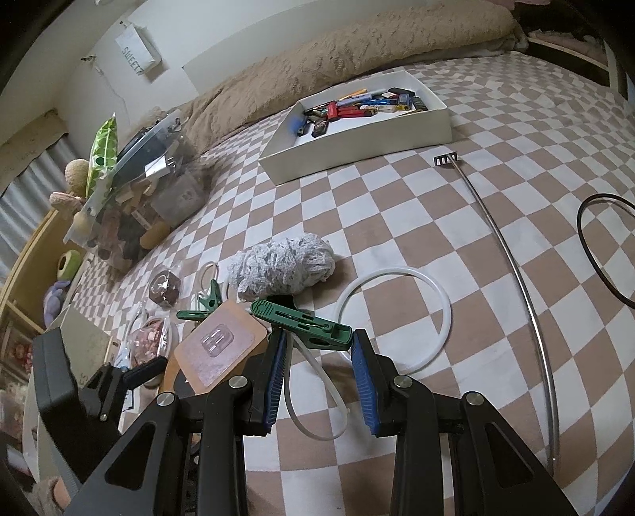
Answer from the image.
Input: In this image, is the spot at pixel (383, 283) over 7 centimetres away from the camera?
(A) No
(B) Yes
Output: (B)
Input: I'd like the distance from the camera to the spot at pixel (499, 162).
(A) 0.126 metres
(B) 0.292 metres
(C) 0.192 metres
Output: (C)
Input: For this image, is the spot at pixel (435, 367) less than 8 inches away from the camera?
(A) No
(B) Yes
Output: (B)
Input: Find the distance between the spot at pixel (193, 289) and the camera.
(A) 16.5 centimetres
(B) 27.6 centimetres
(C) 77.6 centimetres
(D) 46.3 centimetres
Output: (B)
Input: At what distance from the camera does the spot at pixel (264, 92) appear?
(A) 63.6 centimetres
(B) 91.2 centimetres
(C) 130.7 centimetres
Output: (A)
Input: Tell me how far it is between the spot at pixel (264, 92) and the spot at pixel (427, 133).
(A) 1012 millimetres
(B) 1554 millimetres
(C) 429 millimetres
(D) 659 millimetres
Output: (D)
